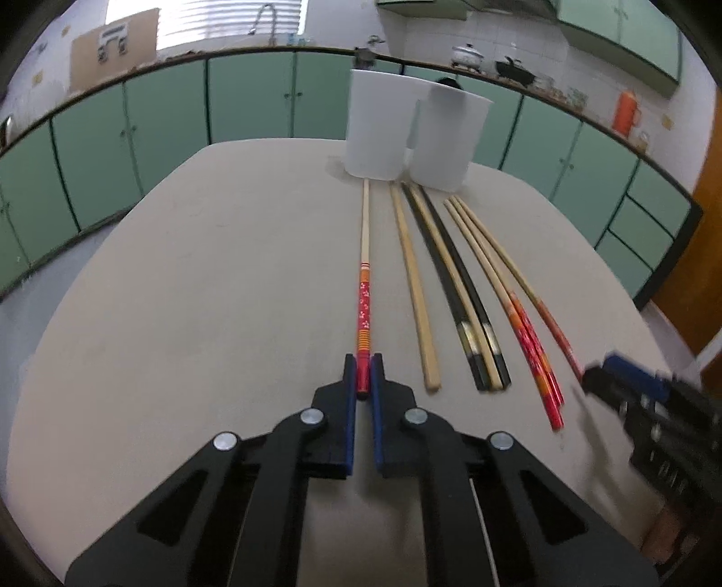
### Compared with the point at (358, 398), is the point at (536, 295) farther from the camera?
yes

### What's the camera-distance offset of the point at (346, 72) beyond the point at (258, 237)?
about 114.0 cm

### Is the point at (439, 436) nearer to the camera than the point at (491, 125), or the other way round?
the point at (439, 436)

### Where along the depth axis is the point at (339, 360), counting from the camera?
about 13.0 cm

